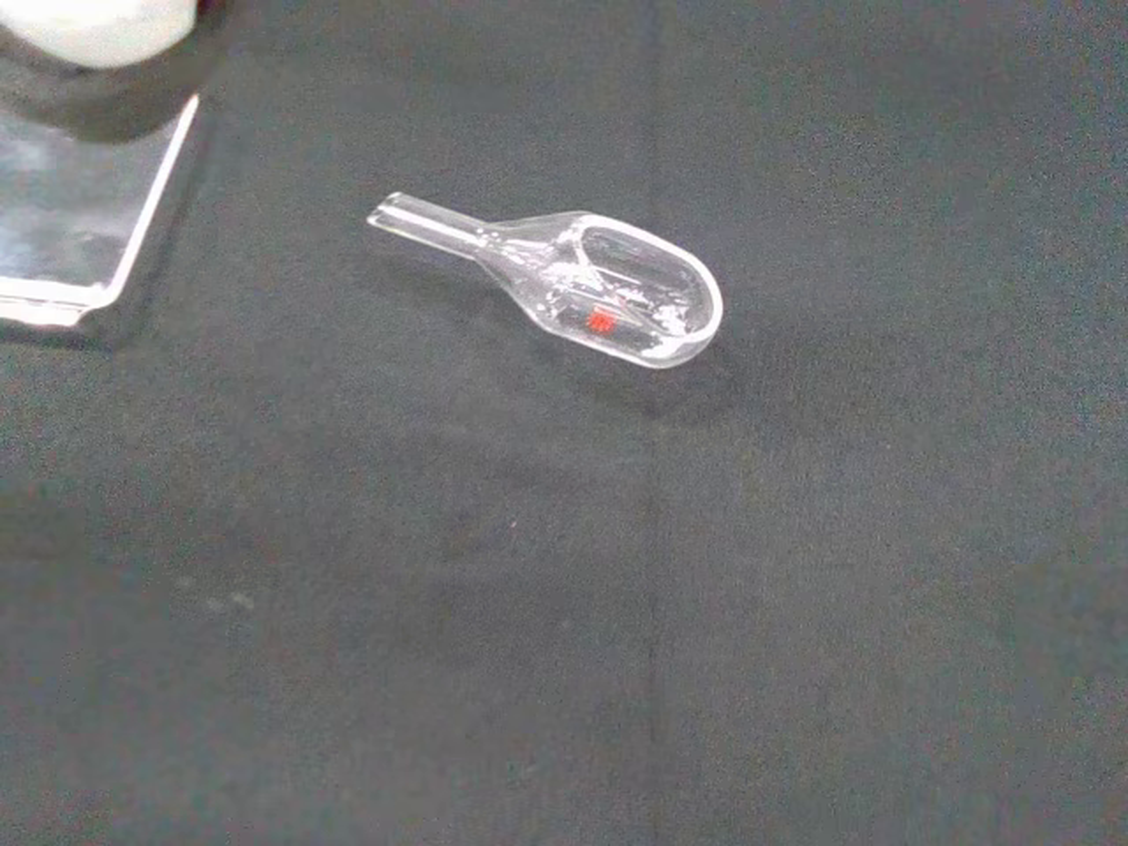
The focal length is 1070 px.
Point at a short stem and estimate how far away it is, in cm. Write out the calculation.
Pixel: (430, 224)
Endpoints: (378, 206), (482, 241)
Size in the image = sqrt((482 - 378)^2 + (241 - 206)^2) = 110 px
Actual size: about 3.4 cm
Depth = focal length * actual size / size in the image = 1070 * 3.4 / 110 = 33.1 cm
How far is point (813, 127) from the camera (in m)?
0.390
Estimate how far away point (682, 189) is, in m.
0.362
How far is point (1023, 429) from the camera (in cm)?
31.9
